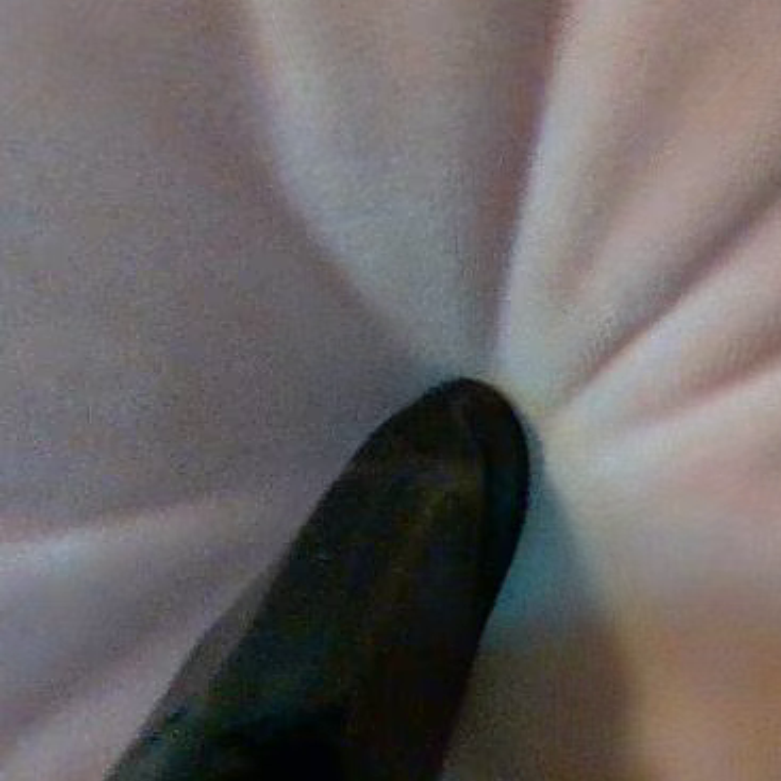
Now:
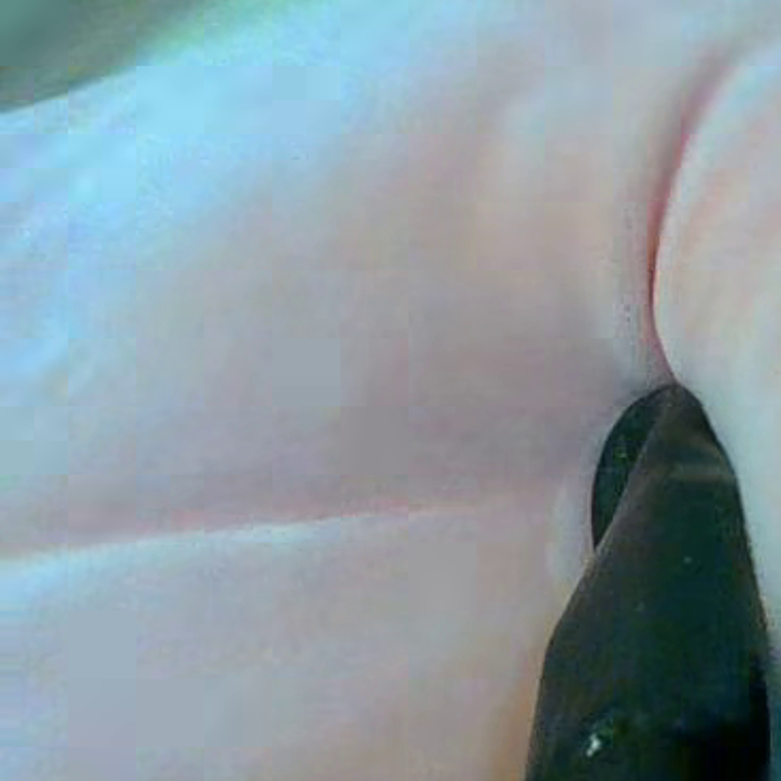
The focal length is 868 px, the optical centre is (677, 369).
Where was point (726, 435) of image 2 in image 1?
moved
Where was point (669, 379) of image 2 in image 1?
moved
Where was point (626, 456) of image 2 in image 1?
on the gripper
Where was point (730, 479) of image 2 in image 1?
moved
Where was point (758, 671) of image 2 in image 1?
on the gripper
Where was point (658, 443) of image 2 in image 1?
on the gripper
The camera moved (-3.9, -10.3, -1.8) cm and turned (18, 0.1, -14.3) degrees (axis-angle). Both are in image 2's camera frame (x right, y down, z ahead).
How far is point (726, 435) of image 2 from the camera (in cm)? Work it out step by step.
Match in image 1: it moved, so can't triangulate
Depth: about 7.0 cm
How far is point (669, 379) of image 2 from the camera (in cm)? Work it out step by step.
Match in image 1: it moved, so can't triangulate
Depth: about 8.2 cm
